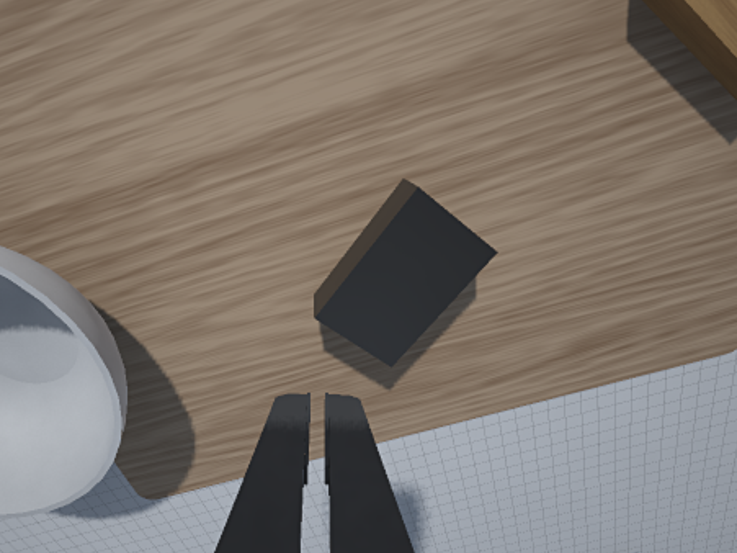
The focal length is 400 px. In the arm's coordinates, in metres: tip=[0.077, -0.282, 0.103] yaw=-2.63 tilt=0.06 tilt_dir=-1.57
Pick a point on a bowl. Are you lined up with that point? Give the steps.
Bowl: pixel (4, 382)
Spot straight below the gripper: (312, 251)
Error right in the image ≈ -0.165 m
Error up in the image ≈ -0.076 m
Image right, in the arm's axes = (cos(yaw), sin(yaw)) = (cos(-2.63), sin(-2.63)) = (-0.872, -0.490)
Image up, in the arm's axes = (-sin(yaw), cos(yaw)) = (0.490, -0.872)
Move = error right × image right + error up × image up = -0.165 × (-0.872, -0.490) + (-0.076) × (0.490, -0.872) = (0.107, 0.147) m
Target = tip + move = (0.077, -0.282) + (0.107, 0.147) = (0.184, -0.135) m
Distance to move = √(0.107² + 0.147²) = 0.182 m
Lined up (within 0.02 m)? 0.182 ≥ 0.02, so no
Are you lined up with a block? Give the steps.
Block: pixel (399, 274)
Spot straight below the gripper: (312, 251)
Error right in the image ≈ 0.038 m
Error up in the image ≈ -0.002 m
Image right, in the arm's axes = (cos(yaw), sin(yaw)) = (cos(-2.63), sin(-2.63)) = (-0.872, -0.490)
Image up, in the arm's axes = (-sin(yaw), cos(yaw)) = (0.490, -0.872)
Move = error right × image right + error up × image up = 0.038 × (-0.872, -0.490) + (-0.002) × (0.490, -0.872) = (-0.034, -0.017) m
Target = tip + move = (0.077, -0.282) + (-0.034, -0.017) = (0.043, -0.299) m
Distance to move = √((-0.034)² + (-0.017)²) = 0.038 m
Lined up (within 0.02 m)? 0.038 ≥ 0.02, so no
